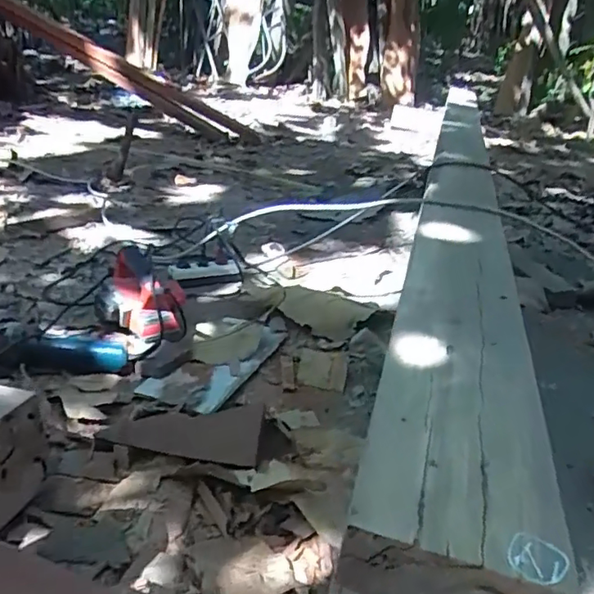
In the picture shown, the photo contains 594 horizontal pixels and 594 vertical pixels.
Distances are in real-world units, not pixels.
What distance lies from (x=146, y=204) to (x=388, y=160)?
4.225 ft

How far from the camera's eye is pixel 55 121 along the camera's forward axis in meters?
2.550

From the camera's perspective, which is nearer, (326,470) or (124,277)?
(326,470)

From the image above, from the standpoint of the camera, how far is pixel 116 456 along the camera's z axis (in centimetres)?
80.6

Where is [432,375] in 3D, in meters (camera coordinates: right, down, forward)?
(0.148, 0.087, 0.600)

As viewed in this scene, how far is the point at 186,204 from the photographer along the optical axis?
1880 millimetres

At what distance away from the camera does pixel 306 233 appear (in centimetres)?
176.9

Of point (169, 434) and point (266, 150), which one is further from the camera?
point (266, 150)

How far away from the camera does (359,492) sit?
44.2 cm

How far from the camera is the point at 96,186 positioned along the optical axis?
1933mm

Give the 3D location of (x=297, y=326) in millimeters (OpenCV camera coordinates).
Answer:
(1, 63, 1181)

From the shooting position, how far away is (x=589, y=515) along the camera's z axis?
81.0 cm

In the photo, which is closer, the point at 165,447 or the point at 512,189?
the point at 165,447

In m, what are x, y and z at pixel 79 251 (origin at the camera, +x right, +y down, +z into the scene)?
(-0.570, -0.119, 1.435)

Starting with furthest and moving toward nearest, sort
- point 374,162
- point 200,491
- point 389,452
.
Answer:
point 374,162 → point 200,491 → point 389,452

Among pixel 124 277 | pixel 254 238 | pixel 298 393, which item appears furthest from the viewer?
pixel 254 238

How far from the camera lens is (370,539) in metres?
0.409

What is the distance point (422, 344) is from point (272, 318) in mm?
572

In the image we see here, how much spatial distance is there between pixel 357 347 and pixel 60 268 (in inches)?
28.93

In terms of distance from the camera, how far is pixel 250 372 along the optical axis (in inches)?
40.21

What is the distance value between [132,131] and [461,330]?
235.3 centimetres

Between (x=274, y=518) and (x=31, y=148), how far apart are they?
2.421 meters

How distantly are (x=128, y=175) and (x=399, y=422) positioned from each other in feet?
5.613
